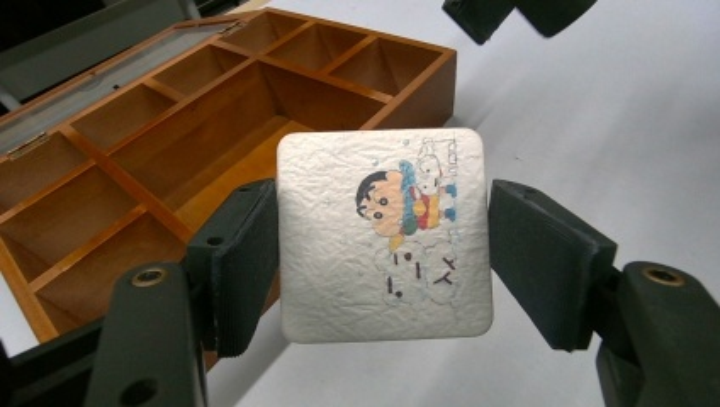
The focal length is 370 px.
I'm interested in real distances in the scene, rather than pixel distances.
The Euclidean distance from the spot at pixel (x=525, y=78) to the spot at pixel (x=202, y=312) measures 30.3 centimeters.
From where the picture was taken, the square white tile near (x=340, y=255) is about 9.2 centimeters away.
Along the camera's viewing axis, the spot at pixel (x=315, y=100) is 25.7 centimeters out.
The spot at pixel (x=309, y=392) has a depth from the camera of 16.5 centimeters.
